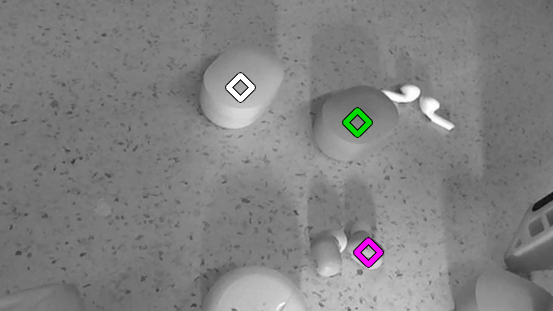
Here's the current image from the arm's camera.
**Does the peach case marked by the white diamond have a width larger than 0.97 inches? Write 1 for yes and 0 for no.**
1

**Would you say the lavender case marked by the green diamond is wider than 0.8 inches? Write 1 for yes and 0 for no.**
1

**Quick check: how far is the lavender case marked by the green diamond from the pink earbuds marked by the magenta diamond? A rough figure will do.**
About 3 inches.

